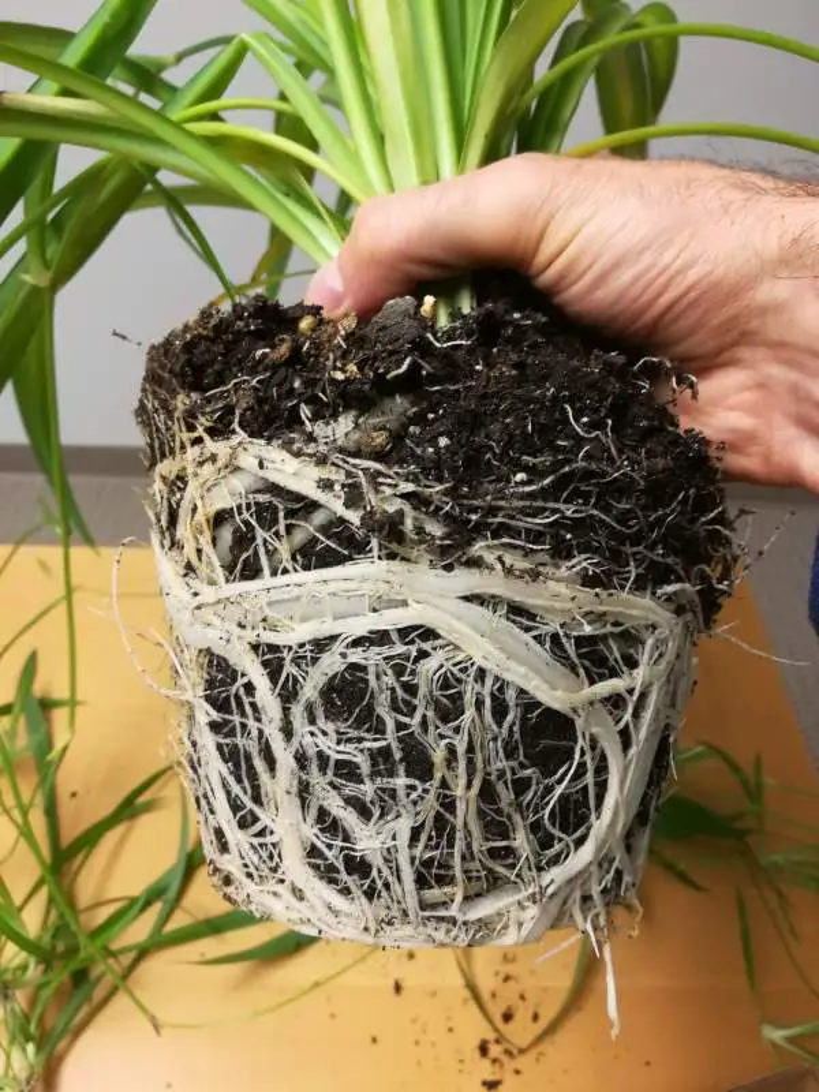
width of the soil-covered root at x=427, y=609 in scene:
5 in
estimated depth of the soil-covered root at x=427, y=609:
12 in
